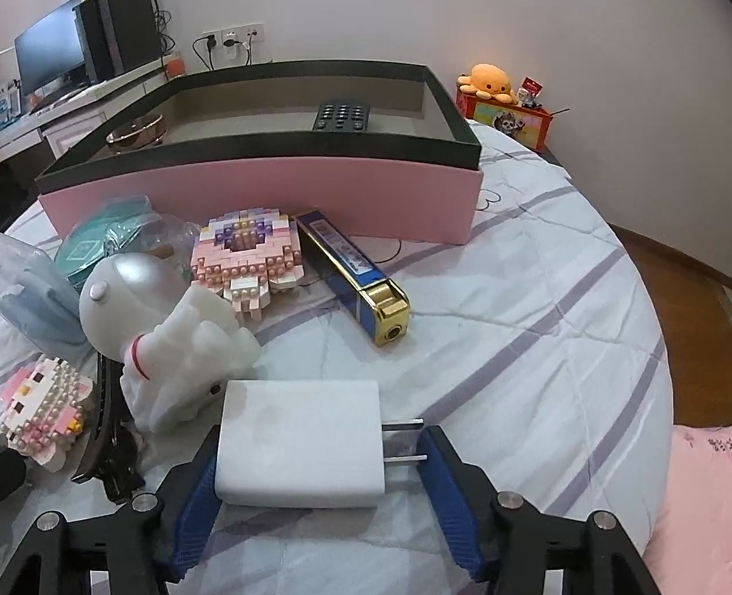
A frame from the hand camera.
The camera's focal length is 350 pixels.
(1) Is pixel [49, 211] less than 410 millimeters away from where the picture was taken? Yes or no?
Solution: Yes.
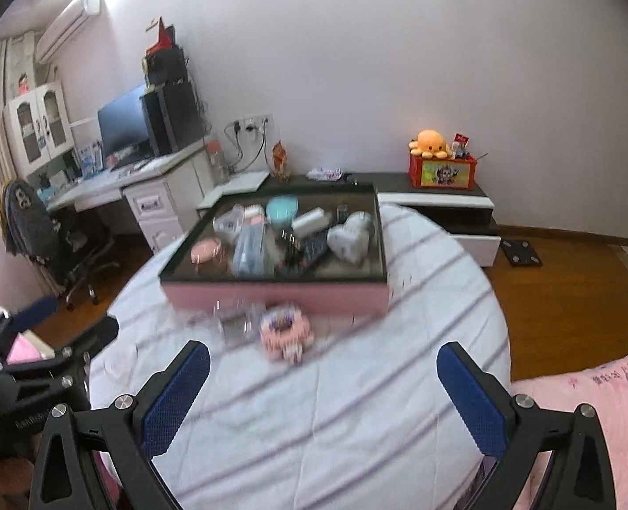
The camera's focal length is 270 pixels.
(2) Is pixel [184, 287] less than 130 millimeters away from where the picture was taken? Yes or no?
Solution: No.
